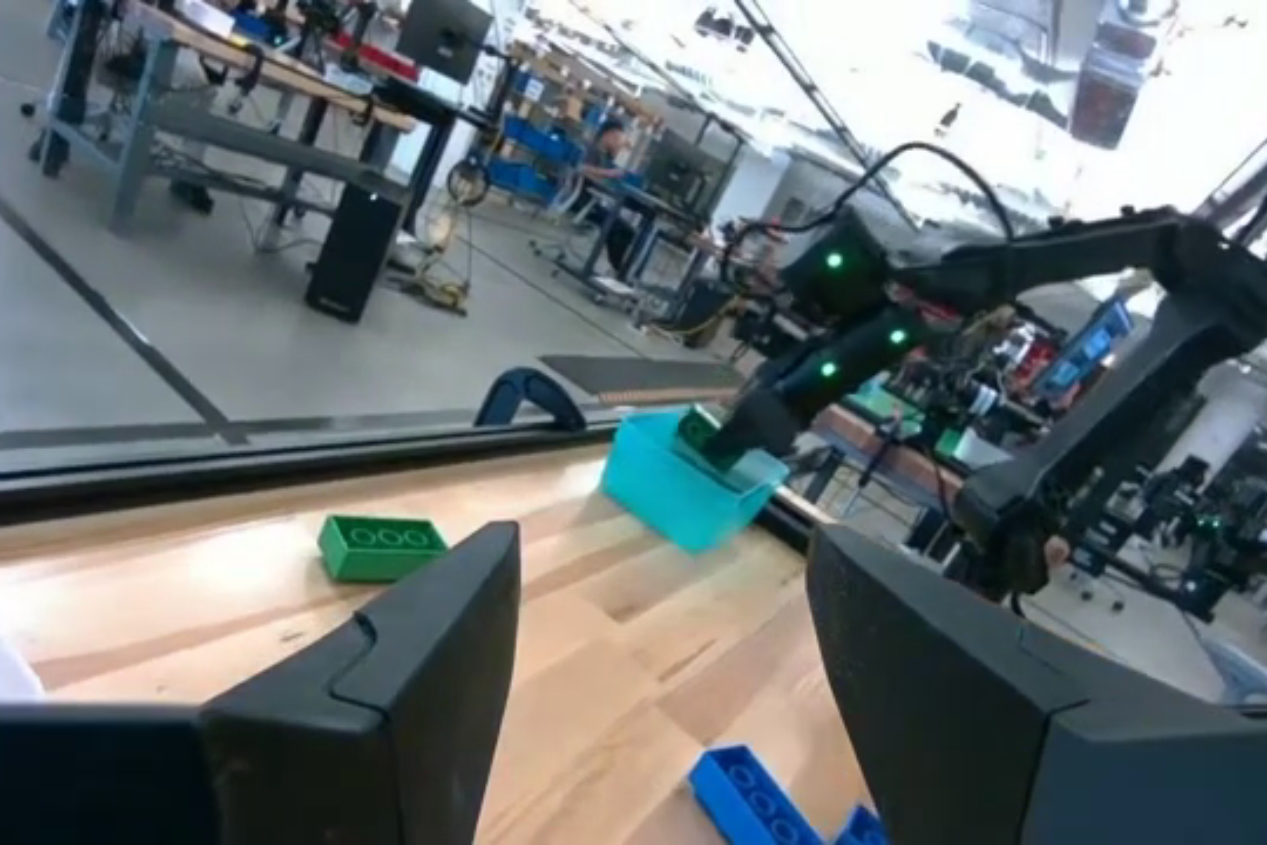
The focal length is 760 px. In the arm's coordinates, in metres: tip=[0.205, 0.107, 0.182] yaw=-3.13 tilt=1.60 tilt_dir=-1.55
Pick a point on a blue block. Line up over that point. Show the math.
Blue block: at (751, 810)
Where the gripper would land: below the image
Gap right in the image: about 0.147 m
Gap up in the image: about 0.178 m
Image right, in the arm's axes = (cos(yaw), sin(yaw)) = (cos(-3.13), sin(-3.13)) = (-1.000, -0.012)
Image up, in the arm's axes = (-sin(yaw), cos(yaw)) = (0.012, -1.000)
Move = gap right * image right + gap up * image up = 0.147 * (-1.000, -0.012) + 0.178 * (0.012, -1.000) = (-0.145, -0.180) m
Goal = tip + move = (0.205, 0.107) + (-0.145, -0.180) = (0.060, -0.073) m
Length of the move = sqrt((-0.145)^2 + (-0.180)^2) = 0.231 m
Lined up already (within 0.02 m)? 0.231 >= 0.02, so no
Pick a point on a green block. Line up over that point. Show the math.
Green block: at (376, 550)
Where the gripper would land: below the image
Gap right in the image: about -0.062 m
Gap up in the image: about 0.261 m
Image right, in the arm's axes = (cos(yaw), sin(yaw)) = (cos(-3.13), sin(-3.13)) = (-1.000, -0.012)
Image up, in the arm's axes = (-sin(yaw), cos(yaw)) = (0.012, -1.000)
Move = gap right * image right + gap up * image up = -0.062 * (-1.000, -0.012) + 0.261 * (0.012, -1.000) = (0.065, -0.260) m
Goal = tip + move = (0.205, 0.107) + (0.065, -0.260) = (0.270, -0.153) m
Length of the move = sqrt(0.065^2 + (-0.260)^2) = 0.268 m
Lined up already (within 0.02 m)? 0.268 >= 0.02, so no
